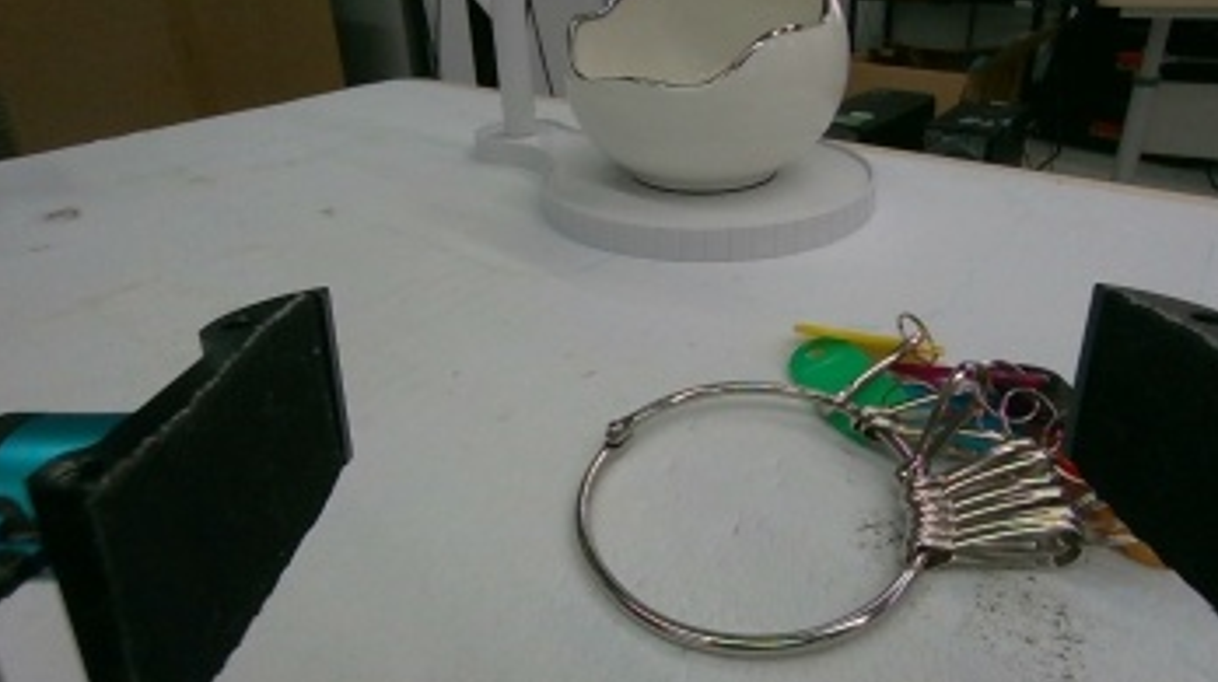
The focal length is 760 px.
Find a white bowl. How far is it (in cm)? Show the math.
Pixel: (719, 85)
Endpoints: (584, 126), (840, 24)
Apparent size = √((840 - 584)² + (126 - 24)²) = 276 px
Physical size ≈ 12.0 cm
Depth = focal length · physical size / apparent size = 760 · 12.0 / 276 = 33.0 cm
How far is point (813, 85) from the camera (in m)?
0.326
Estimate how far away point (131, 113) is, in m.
1.936
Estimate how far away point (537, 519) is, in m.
0.188
